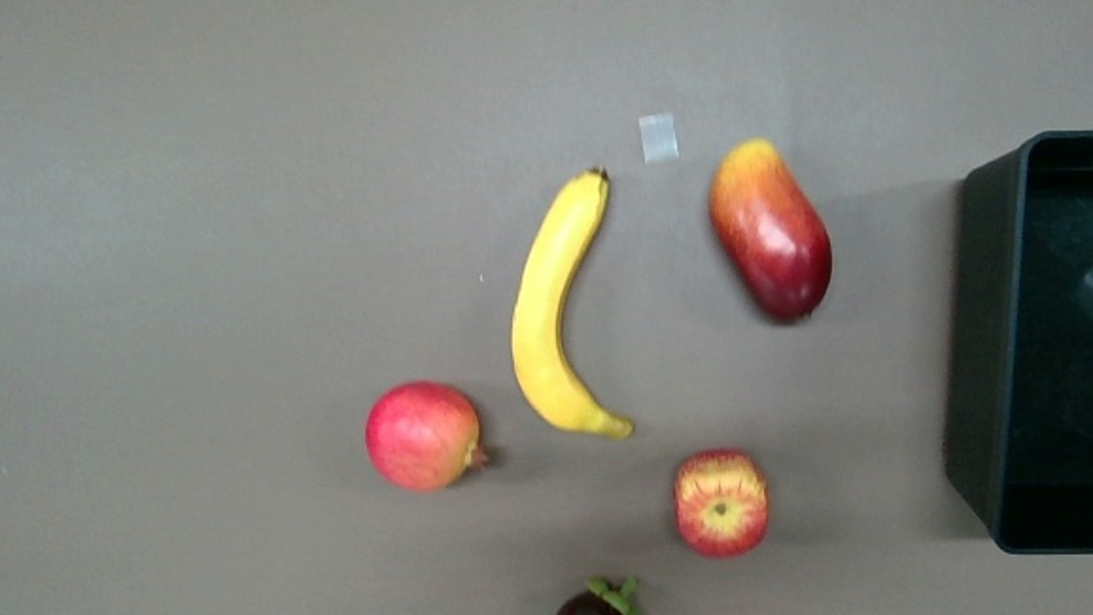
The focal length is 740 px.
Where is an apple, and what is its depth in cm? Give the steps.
Pixel: (721, 496)
Opposite edges: (720, 449), (720, 557)
Size in pixels = 557 - 449 = 108 px
Physical size ≈ 7.3 cm
Depth = focal length · physical size / size in pixels = 740 · 7.3 / 108 = 50.0 cm
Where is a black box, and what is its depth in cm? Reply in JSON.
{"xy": [1078, 409], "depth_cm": 51.8}
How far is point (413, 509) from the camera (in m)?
0.567
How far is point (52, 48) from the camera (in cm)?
53.8
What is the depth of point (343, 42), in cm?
52.2
